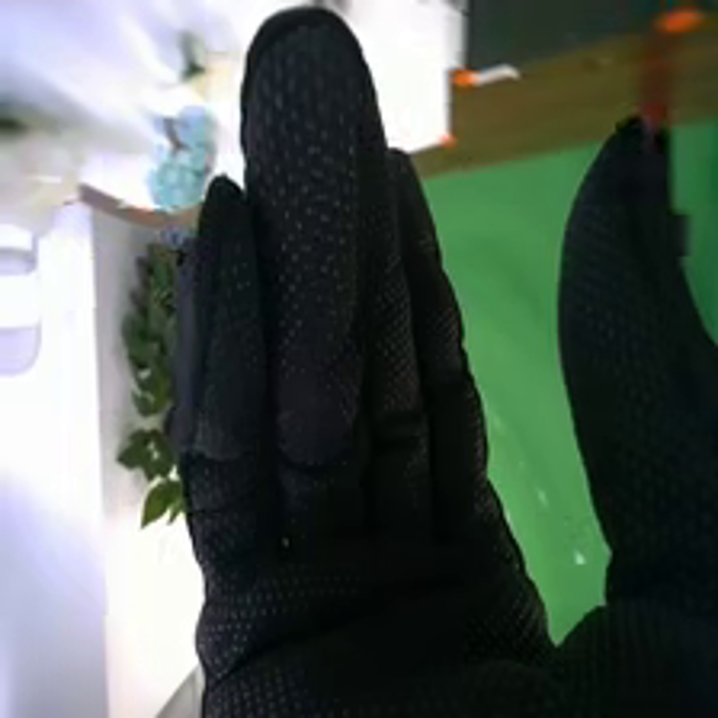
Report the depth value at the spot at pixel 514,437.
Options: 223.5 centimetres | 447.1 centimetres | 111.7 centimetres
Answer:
111.7 centimetres
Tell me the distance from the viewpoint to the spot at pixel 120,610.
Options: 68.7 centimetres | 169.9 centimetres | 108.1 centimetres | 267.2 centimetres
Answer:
267.2 centimetres
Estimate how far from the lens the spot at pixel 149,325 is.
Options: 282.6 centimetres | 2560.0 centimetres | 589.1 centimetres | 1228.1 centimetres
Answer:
282.6 centimetres
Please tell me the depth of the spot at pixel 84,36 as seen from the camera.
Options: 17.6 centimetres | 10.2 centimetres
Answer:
17.6 centimetres
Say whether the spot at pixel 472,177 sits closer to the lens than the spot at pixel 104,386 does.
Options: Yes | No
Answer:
Yes
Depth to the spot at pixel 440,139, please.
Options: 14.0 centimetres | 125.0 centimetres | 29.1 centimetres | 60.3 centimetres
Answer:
29.1 centimetres
